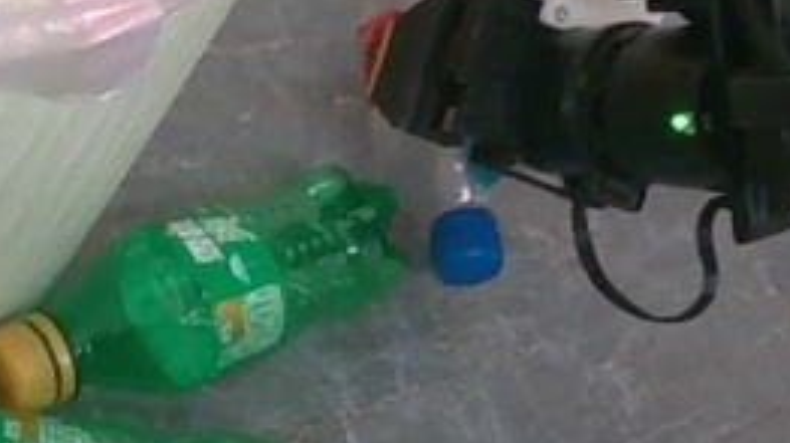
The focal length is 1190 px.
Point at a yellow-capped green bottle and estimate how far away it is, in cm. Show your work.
Location: (191, 296)
Edges: (164, 224), (216, 375)
Apparent size = sqrt((216 - 164)^2 + (375 - 224)^2) = 160 px
Physical size ≈ 5.6 cm
Depth = focal length * physical size / apparent size = 1190 * 5.6 / 160 = 41.6 cm
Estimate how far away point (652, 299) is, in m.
0.61
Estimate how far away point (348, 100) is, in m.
0.58
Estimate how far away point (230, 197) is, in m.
0.51
